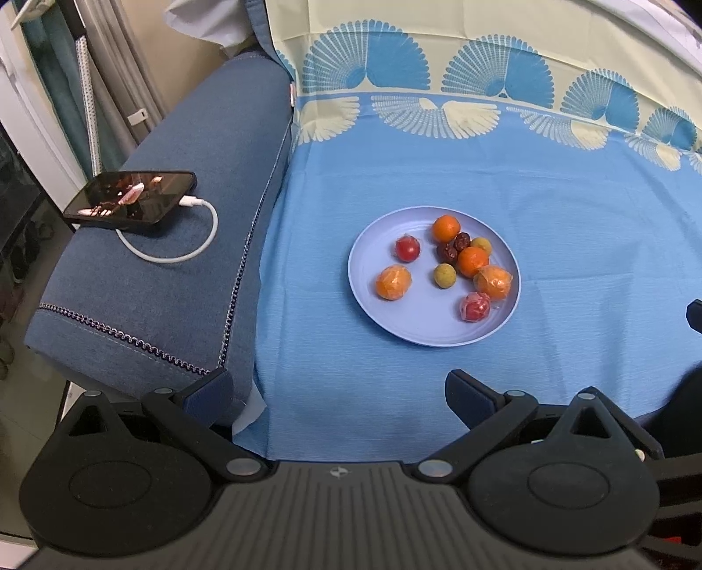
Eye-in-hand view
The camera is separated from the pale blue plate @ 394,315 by 34 centimetres.
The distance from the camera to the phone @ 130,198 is 26 centimetres.
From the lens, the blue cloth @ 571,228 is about 39 centimetres away.
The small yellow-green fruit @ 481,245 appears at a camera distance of 36 centimetres.
